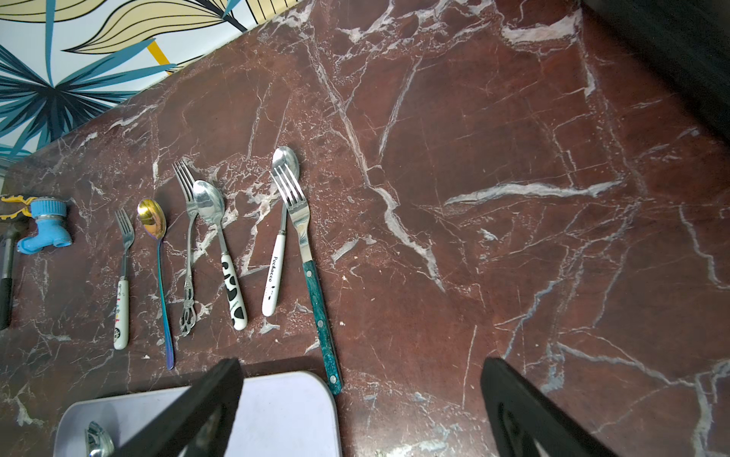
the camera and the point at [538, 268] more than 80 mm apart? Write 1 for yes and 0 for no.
1
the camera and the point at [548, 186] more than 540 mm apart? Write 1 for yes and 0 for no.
0
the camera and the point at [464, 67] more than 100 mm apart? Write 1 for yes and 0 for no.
1
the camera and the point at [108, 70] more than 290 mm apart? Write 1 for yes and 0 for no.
1
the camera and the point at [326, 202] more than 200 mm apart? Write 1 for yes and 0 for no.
1
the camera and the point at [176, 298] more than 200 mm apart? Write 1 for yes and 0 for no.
1
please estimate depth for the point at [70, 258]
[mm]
411 mm
